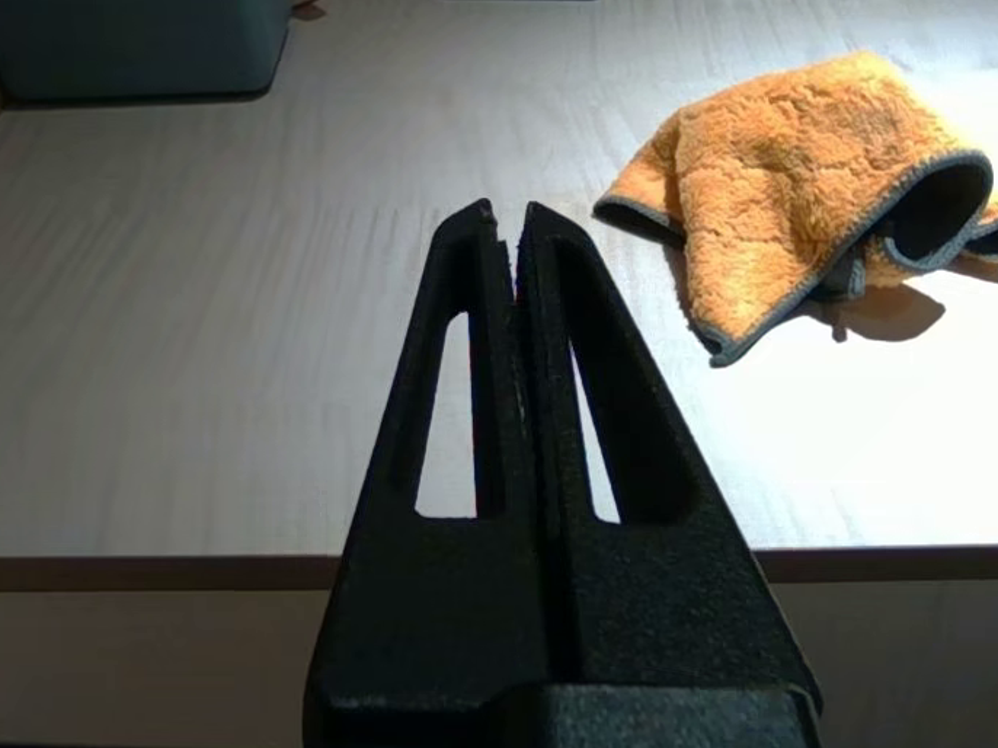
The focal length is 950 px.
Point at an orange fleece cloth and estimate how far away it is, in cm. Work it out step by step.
Pixel: (818, 184)
Edges: (757, 77), (841, 297)
Apparent span = sqrt((841 - 757)^2 + (297 - 77)^2) = 235 px
Real span: about 10.1 cm
Distance from the camera = focal length * real span / apparent span = 950 * 10.1 / 235 = 40.8 cm
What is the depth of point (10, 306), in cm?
42.5
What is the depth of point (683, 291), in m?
0.407
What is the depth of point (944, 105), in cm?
52.6
